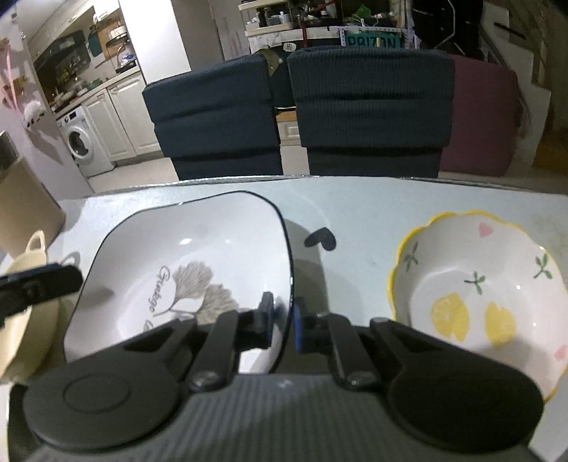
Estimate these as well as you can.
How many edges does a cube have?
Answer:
A cube has twelve edges.
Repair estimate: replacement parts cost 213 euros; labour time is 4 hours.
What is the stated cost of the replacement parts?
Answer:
213 euros
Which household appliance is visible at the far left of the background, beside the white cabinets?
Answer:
A washing machine
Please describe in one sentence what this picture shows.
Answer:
A black gripper is positioned in front of a pale table holding several pieces of decorated crockery, with dark-covered chairs and a home interior in the background.
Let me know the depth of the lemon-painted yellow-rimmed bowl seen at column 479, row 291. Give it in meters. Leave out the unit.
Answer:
0.19
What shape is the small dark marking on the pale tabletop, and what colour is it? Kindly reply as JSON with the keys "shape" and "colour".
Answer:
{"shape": "heart", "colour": "black"}
